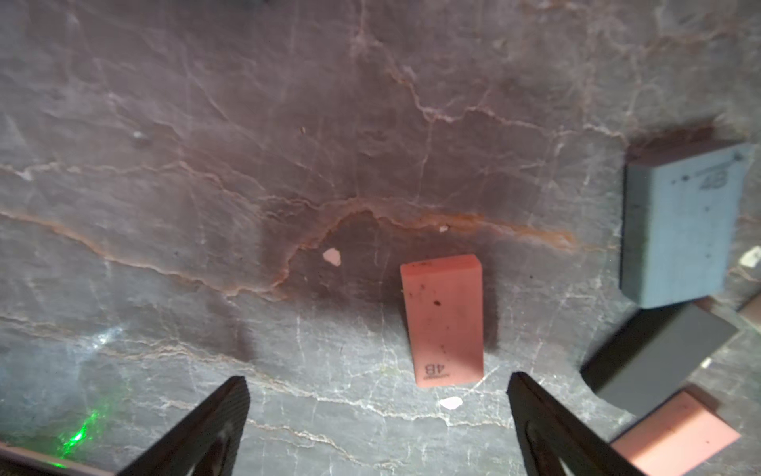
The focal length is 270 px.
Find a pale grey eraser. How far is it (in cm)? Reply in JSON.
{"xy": [683, 182], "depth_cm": 7.3}
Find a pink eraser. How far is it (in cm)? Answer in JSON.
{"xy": [442, 285], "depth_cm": 8.4}
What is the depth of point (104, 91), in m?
0.074
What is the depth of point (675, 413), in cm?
11.1
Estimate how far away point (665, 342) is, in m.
0.092
